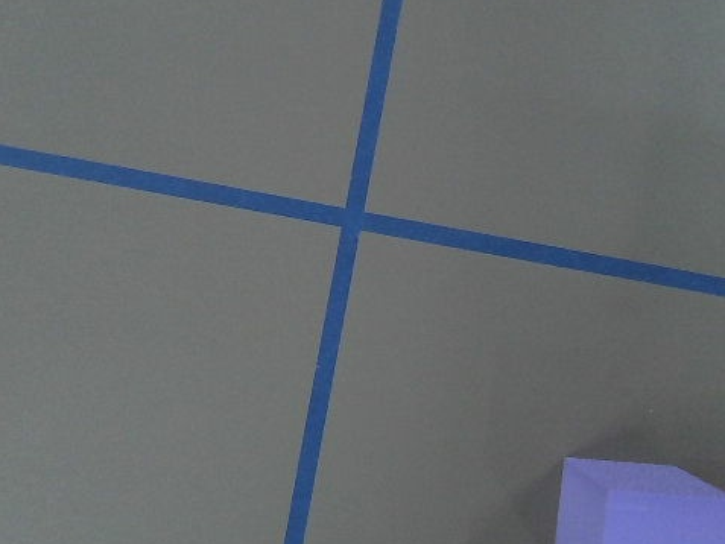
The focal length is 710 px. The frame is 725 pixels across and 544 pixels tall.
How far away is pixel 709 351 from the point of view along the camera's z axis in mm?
377

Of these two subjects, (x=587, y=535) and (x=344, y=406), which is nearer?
(x=587, y=535)

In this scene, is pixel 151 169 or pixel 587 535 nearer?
pixel 587 535

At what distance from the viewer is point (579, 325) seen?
37.3 centimetres

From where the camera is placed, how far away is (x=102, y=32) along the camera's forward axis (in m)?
0.365

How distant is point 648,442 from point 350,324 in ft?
0.564

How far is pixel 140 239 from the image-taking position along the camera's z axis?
36.3 cm

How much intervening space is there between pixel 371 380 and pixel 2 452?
19.3 centimetres

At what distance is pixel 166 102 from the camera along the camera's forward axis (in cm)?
36.6

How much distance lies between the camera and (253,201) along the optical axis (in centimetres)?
36.7

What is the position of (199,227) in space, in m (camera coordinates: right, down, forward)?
(-0.084, -0.023, 0.365)

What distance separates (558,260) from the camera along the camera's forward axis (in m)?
0.374

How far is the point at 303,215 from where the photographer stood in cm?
36.8

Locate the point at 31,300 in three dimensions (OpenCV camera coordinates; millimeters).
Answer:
(-169, 14, 359)

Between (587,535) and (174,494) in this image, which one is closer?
(587,535)

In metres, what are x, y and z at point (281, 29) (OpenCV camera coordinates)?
(-0.041, -0.124, 0.370)

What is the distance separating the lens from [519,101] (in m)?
0.375

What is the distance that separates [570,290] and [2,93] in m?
0.309

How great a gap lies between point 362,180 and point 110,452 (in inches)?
7.55

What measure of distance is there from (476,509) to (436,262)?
5.23 inches

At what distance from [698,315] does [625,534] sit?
132 mm
